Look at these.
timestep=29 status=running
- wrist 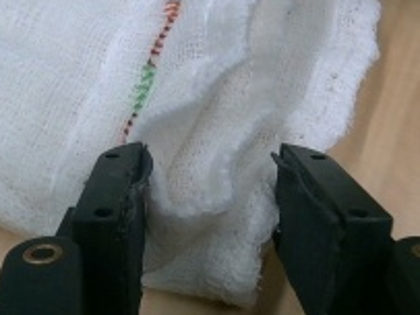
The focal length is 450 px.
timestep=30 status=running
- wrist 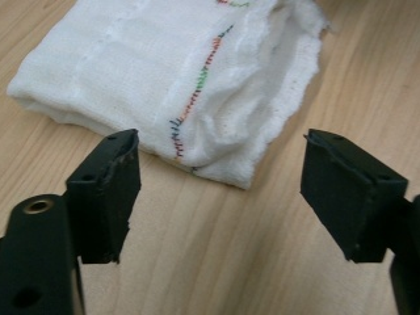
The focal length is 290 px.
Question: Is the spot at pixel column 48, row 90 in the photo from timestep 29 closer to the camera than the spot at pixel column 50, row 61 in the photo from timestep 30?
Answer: yes

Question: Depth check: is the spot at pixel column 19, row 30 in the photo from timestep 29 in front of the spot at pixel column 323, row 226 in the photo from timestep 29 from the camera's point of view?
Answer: no

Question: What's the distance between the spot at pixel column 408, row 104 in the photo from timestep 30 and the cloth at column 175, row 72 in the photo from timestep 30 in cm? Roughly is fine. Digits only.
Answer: 12

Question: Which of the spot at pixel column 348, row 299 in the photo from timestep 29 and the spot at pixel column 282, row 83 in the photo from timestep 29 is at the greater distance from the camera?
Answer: spot at pixel column 282, row 83 in the photo from timestep 29

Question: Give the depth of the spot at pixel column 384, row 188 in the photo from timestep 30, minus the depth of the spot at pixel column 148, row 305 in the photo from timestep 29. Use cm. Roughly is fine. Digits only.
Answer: -3

